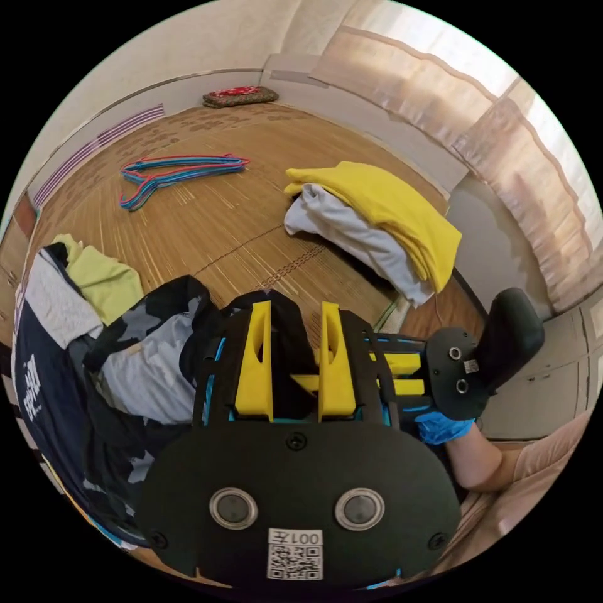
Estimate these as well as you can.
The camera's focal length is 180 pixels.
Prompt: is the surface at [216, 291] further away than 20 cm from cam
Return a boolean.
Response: True

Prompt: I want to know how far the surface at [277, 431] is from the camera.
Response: Around 4.9 cm.

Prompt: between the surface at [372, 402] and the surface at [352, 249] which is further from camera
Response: The surface at [352, 249].

